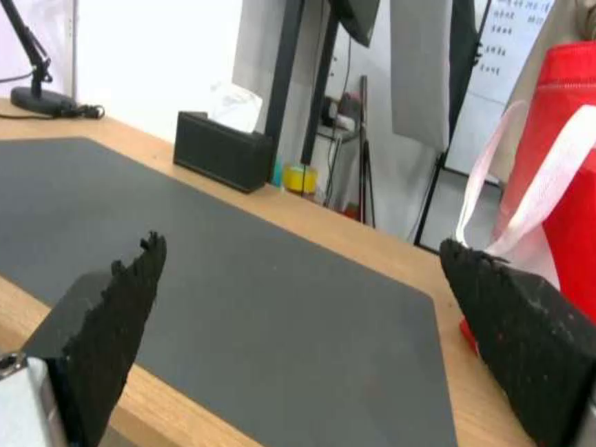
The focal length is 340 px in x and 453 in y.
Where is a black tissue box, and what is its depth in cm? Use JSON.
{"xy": [233, 157], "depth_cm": 77.0}
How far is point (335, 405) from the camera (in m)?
0.32
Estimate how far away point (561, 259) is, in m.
0.29
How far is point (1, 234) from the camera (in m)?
0.41
